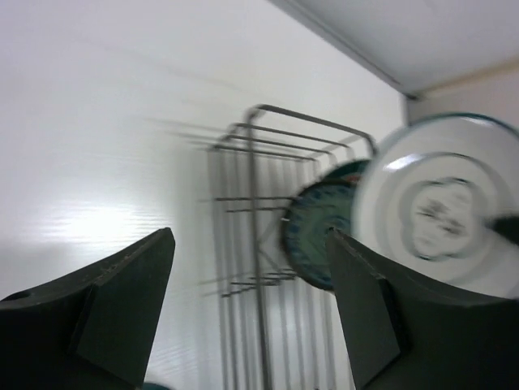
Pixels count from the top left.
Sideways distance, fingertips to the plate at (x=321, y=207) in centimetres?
9.0 centimetres right
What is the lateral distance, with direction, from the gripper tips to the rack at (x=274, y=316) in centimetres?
2.4 centimetres right
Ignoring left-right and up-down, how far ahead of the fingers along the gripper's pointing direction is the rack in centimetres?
~7.0 centimetres
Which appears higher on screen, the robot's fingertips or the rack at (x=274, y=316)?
the robot's fingertips
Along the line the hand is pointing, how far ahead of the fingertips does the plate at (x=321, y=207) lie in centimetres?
~18.9 centimetres
